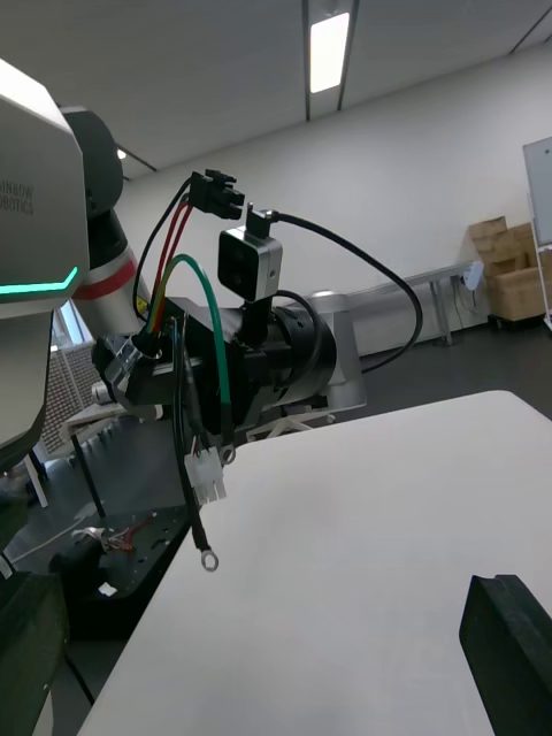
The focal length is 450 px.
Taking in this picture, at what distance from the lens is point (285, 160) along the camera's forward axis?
471.1cm

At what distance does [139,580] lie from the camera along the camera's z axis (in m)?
1.751

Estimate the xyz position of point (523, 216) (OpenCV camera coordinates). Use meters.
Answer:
(2.521, -1.515, 4.443)

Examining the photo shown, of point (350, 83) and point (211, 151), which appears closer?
point (350, 83)

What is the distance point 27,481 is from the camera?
3.338 metres

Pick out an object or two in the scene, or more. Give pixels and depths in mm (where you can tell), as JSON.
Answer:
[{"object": "ring terminal", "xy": [208, 560]}, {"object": "small white connector", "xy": [208, 477], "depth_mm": 201}]

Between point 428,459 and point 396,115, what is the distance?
4.608 metres

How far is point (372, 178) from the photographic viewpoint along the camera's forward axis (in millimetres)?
4601

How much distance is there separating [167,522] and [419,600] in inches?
72.47

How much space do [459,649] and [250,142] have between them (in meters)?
5.086

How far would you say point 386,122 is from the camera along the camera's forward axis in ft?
14.763

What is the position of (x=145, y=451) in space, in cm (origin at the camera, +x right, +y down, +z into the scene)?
(-113.7, 75.3, 414.1)

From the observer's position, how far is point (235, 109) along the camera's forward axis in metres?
4.030

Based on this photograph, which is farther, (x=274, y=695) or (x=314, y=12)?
(x=314, y=12)

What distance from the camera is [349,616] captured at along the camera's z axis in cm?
53.4

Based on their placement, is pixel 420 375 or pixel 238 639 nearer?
pixel 238 639

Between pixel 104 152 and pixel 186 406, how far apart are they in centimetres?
35.3

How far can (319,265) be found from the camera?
4.802 m
